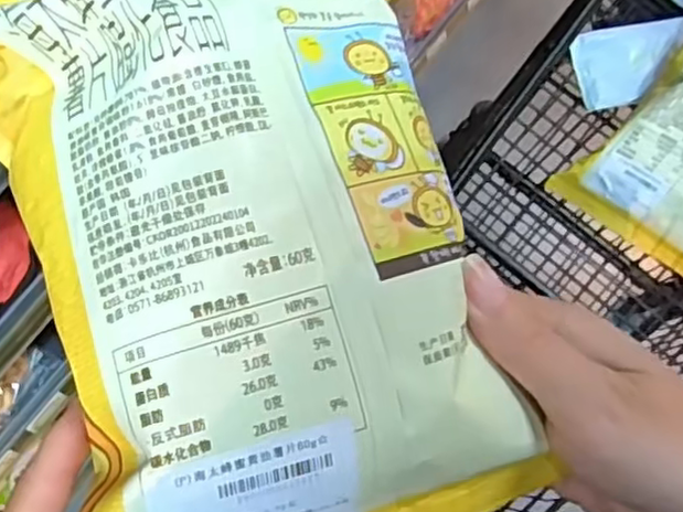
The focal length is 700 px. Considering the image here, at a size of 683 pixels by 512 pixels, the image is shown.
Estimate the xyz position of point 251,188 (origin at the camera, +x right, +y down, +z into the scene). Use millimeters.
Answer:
(-26, -19, 193)

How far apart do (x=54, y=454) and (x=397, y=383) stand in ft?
0.326

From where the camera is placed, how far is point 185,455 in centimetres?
17.4

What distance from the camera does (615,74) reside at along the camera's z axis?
79.3cm

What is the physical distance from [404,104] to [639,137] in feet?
1.844

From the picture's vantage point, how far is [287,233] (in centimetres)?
19.5

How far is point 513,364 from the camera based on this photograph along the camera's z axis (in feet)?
0.763

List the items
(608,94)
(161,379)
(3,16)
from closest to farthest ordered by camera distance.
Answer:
(161,379) < (3,16) < (608,94)

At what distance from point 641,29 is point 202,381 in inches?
30.30

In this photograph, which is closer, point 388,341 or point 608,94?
point 388,341

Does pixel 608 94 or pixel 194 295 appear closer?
pixel 194 295

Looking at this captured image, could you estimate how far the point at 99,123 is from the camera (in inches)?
7.68

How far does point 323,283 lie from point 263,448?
4.8 cm

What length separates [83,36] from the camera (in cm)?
20.7

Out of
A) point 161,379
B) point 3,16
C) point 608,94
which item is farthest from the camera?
point 608,94

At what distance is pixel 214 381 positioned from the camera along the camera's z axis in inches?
7.02

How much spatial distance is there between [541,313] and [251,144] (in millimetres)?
112

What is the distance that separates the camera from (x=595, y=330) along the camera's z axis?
9.59 inches

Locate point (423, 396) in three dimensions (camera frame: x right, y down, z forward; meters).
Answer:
(0.022, 0.040, 0.203)

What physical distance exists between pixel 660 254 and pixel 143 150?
64.2 cm

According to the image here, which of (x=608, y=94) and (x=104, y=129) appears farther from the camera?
(x=608, y=94)

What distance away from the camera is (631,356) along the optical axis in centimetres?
23.9

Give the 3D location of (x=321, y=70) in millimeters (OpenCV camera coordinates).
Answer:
(-7, -57, 220)
